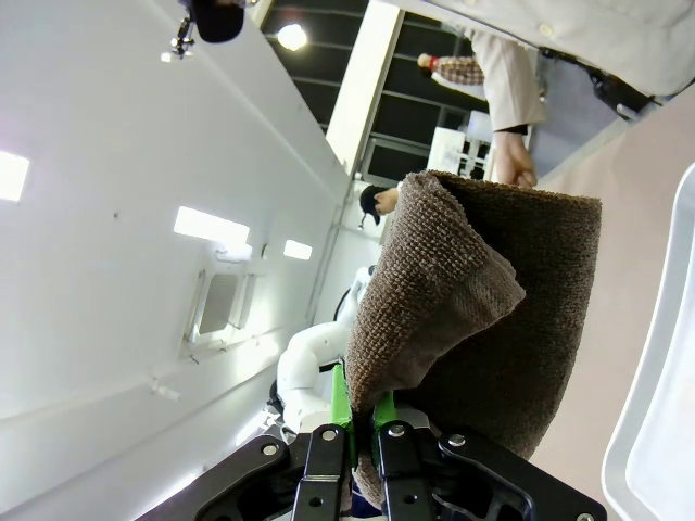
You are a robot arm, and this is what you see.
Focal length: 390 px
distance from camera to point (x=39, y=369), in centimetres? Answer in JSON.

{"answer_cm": 144.0}

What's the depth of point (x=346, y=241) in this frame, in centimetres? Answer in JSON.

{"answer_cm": 561.8}

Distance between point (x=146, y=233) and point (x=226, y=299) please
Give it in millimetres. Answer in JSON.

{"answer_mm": 1199}

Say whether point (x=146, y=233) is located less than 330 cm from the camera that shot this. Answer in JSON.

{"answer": true}

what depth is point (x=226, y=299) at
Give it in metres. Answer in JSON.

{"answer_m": 3.166}

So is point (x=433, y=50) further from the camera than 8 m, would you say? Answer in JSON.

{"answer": false}

